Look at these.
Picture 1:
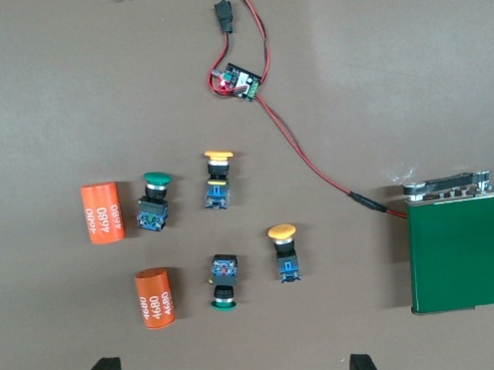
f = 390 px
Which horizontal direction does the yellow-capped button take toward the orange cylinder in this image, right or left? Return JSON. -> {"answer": "left"}
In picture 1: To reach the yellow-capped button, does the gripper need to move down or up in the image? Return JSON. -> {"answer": "up"}
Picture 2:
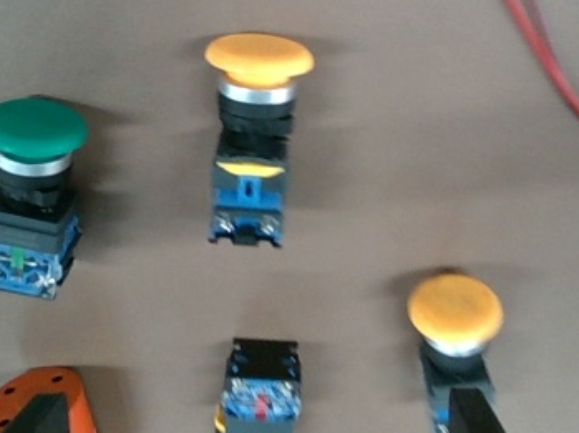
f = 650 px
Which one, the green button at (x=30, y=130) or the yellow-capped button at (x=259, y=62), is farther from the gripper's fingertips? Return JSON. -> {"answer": "green button"}
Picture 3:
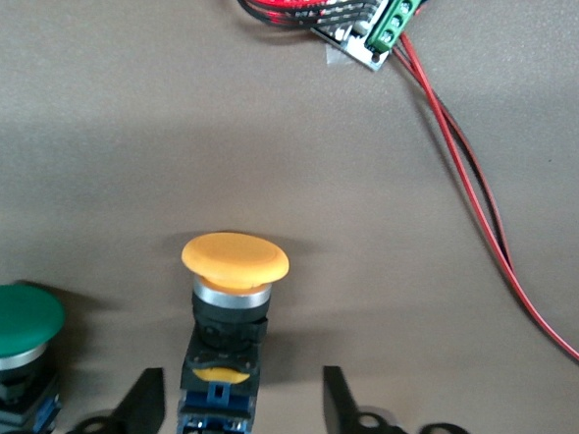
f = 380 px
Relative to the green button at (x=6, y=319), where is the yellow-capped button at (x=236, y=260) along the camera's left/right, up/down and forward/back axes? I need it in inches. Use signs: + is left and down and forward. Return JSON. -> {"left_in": -3.4, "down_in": -0.9, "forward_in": -0.4}
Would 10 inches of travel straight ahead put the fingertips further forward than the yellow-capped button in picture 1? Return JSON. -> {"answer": false}
